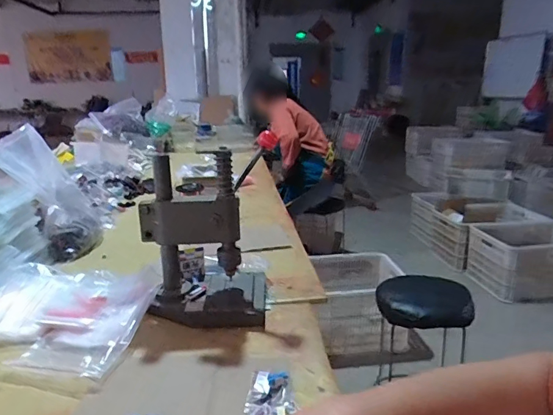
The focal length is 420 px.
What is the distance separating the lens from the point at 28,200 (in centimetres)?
102.3

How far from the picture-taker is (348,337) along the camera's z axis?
6.080ft

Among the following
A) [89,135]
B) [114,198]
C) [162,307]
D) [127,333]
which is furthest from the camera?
[89,135]

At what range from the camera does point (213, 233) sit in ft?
2.497

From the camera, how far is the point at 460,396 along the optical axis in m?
0.331

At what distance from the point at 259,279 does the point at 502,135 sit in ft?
7.545

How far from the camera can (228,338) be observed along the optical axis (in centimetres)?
71.7

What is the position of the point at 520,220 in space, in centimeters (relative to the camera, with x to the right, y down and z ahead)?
(124.5, 6.7, 215.5)

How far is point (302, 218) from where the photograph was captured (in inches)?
104.52

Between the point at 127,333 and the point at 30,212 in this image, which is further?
the point at 30,212

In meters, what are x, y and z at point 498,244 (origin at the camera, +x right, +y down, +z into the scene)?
(1.053, 0.175, 2.007)

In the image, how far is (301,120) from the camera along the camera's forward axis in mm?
2071

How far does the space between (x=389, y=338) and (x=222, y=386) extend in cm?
142.1

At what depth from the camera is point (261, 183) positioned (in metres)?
1.824

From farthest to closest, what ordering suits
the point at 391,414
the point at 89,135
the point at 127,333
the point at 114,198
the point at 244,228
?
the point at 89,135 > the point at 114,198 > the point at 244,228 > the point at 127,333 > the point at 391,414

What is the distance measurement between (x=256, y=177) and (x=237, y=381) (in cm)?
131.3

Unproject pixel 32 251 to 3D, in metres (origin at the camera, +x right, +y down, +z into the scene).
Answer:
(-0.595, 0.106, 1.032)

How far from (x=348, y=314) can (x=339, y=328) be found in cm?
7.1

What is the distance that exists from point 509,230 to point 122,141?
6.794 ft

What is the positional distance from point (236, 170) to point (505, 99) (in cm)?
158.9

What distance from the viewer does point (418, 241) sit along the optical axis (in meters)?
2.456

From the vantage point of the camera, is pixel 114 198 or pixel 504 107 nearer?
pixel 114 198

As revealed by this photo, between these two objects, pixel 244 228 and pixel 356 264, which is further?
pixel 356 264
